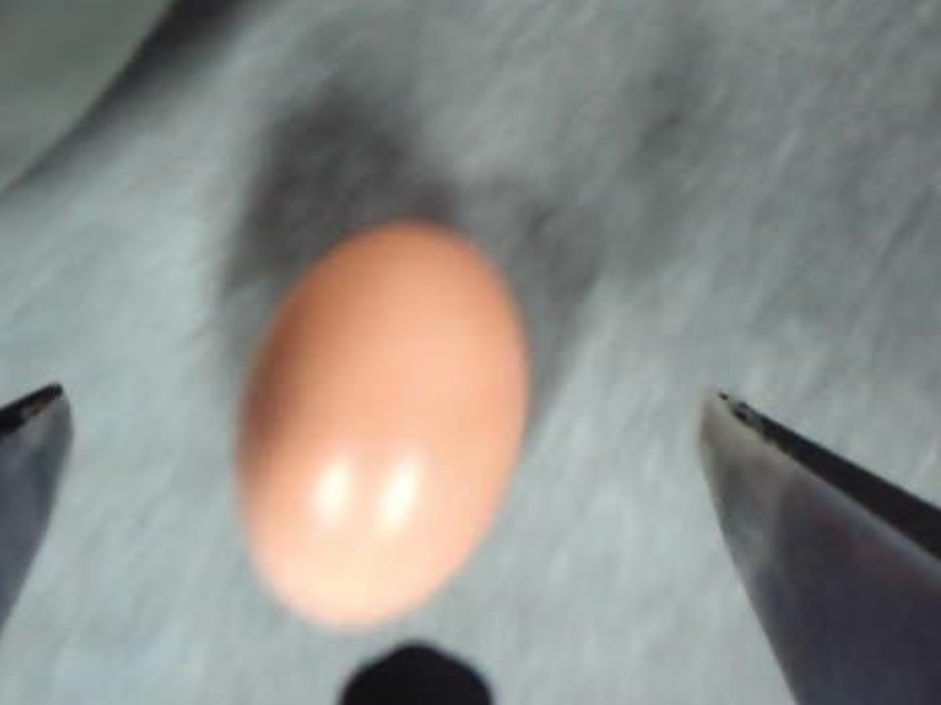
the egg from gripper fingertips: 0.8 centimeters.
